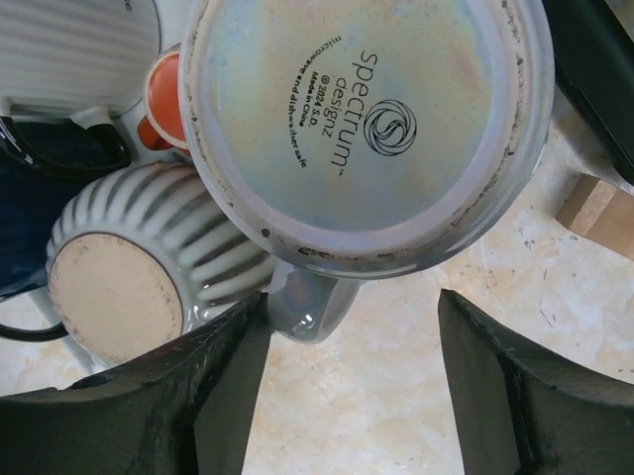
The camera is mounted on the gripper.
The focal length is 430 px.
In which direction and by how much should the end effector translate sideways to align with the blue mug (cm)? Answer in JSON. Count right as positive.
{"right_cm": -14.8}
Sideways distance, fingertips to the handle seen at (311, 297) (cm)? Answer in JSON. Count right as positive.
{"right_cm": -1.2}
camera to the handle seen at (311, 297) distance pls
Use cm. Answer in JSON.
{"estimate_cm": 12.7}
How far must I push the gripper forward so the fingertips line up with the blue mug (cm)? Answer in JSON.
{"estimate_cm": 4.9}
